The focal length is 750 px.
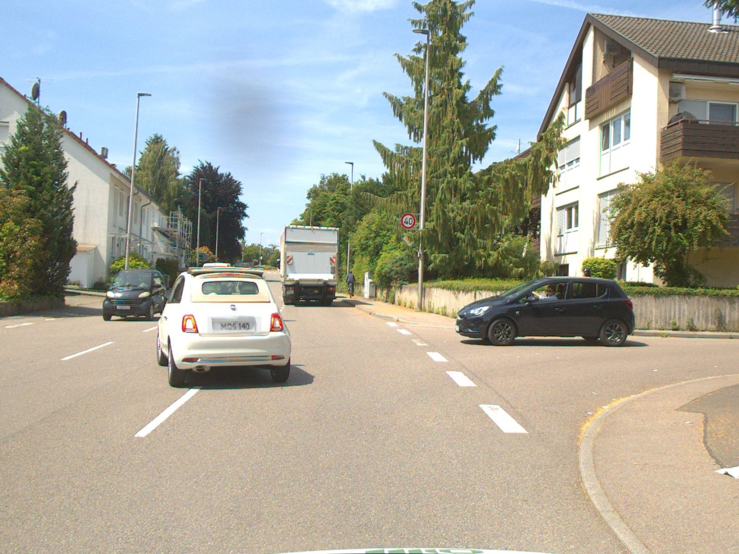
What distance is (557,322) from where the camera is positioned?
16441 mm

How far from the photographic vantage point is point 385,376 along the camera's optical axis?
1114 cm

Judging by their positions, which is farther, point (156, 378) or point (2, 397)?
point (156, 378)

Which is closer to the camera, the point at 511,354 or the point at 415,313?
the point at 511,354

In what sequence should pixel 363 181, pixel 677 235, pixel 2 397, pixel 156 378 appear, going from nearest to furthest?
pixel 2 397 < pixel 156 378 < pixel 677 235 < pixel 363 181

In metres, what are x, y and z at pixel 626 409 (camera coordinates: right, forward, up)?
(2.91, 8.38, -1.42)

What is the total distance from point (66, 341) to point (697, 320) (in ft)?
50.5

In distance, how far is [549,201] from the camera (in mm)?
36069

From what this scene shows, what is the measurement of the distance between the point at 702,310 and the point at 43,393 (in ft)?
53.0

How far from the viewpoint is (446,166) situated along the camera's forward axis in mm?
31556

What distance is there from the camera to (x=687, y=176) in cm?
2127

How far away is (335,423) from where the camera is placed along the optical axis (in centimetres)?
766

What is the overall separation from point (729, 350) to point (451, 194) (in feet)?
55.6

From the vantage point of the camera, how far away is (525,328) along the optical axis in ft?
53.7

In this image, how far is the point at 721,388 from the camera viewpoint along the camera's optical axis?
9644 millimetres

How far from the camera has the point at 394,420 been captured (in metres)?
7.82

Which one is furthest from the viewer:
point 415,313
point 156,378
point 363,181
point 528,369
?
point 363,181

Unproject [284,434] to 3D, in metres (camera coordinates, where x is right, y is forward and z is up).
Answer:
(-0.81, 7.19, -1.44)

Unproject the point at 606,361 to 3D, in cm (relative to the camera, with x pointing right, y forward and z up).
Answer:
(431, 1348, -146)

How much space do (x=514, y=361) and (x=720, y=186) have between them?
11902mm

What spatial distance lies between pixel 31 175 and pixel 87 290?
16.3m

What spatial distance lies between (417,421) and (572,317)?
9416 millimetres

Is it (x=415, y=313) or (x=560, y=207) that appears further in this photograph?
(x=560, y=207)
